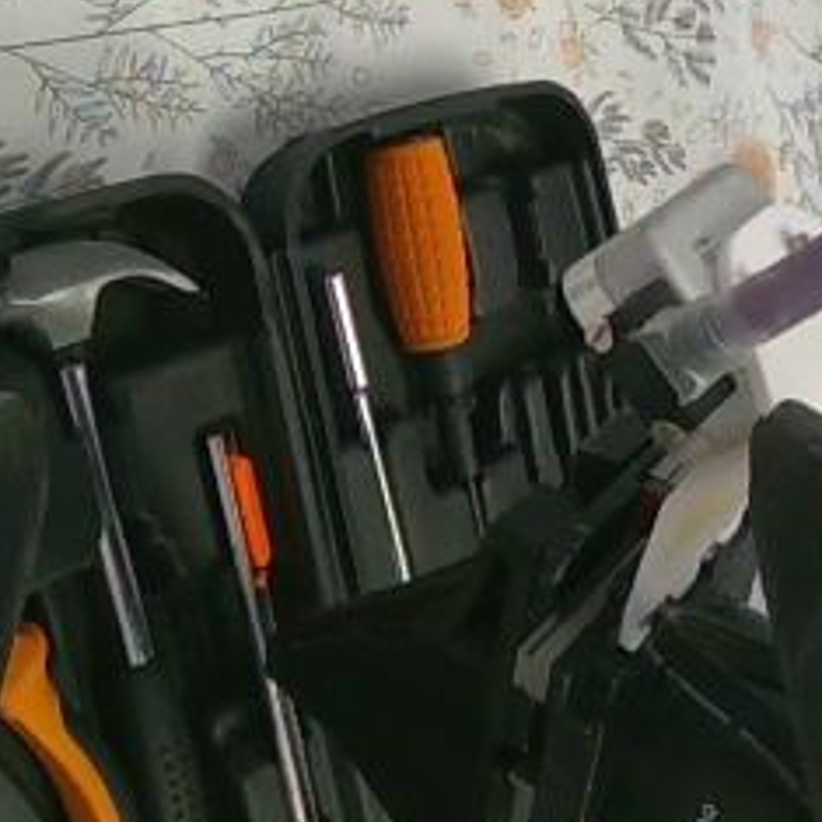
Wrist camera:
A robot computes the horizontal offset from the hammer near (47, 302) to the orange handle near (411, 180) in image pixels, with x increasing rightward. Is that offset positive or negative?
[a] positive
[b] negative
Answer:
a
To move the orange handle near (411, 180) onto the spot of the hammer near (47, 302) by the shortest path, which way does it go in the image, left or right?
[a] left
[b] right
Answer:
a
